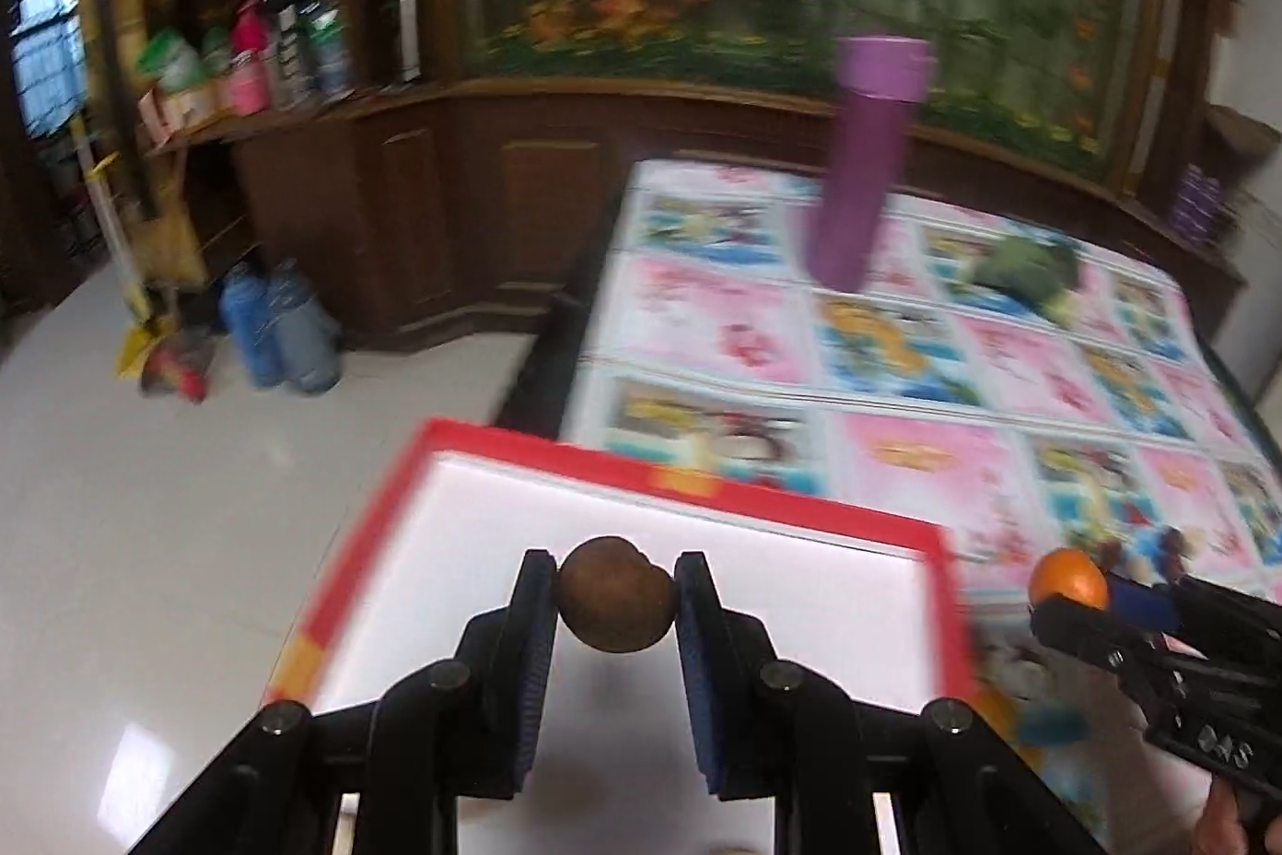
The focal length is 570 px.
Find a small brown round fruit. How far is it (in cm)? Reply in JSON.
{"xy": [619, 594], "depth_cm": 11.3}
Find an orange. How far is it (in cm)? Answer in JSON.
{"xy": [1067, 579], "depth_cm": 14.6}
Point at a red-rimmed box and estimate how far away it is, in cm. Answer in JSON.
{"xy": [805, 511], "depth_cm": 25.1}
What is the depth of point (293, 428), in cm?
134.4
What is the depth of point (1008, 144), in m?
1.037
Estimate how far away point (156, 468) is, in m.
1.213
